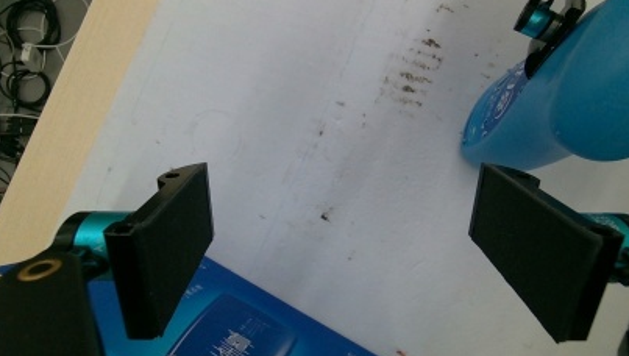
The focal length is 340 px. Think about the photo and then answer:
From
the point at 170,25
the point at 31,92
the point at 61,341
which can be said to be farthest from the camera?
the point at 31,92

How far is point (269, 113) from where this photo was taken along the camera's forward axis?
31.5cm

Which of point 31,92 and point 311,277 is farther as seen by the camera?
point 31,92

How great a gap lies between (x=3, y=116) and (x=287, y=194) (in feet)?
4.237

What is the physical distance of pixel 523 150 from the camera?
0.201 m

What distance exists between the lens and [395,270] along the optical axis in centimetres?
29.3

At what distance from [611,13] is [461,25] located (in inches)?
7.00

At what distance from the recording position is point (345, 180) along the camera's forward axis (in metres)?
0.303

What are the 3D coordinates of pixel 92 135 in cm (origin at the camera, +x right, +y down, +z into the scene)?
(-23.9, -4.6, 36.1)

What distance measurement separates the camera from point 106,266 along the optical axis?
0.246 ft

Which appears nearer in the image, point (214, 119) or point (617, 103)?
point (617, 103)

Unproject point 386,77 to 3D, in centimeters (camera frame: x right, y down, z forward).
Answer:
(6.4, -9.0, 30.1)

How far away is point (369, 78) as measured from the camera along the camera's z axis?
303mm

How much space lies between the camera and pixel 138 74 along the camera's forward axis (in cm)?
33.6

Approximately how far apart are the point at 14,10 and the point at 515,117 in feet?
5.027

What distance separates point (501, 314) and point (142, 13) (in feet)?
1.485

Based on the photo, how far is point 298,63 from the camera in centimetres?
31.3

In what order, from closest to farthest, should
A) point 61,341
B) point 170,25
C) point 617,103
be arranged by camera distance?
point 61,341 < point 617,103 < point 170,25

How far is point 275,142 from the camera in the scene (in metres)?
0.313

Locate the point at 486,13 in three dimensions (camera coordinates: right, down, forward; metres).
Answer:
(0.149, -0.143, 0.291)

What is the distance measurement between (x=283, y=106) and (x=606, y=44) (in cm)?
23.2

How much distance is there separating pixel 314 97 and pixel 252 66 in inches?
2.67

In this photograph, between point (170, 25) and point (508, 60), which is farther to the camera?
point (170, 25)
